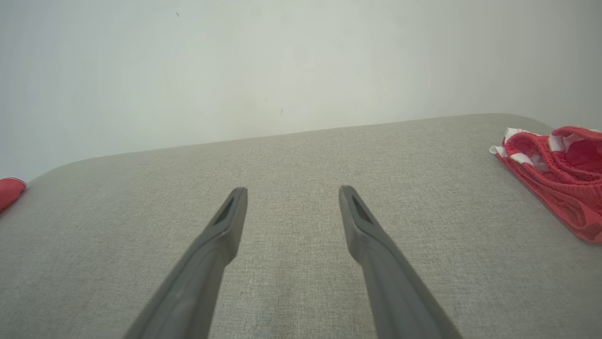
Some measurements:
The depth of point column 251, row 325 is 6.5 inches.
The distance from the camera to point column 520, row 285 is 6.2 inches.
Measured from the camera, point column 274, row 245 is 8.4 inches away.
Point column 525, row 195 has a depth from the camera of 8.7 inches.
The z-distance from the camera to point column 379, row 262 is 2.9 inches.
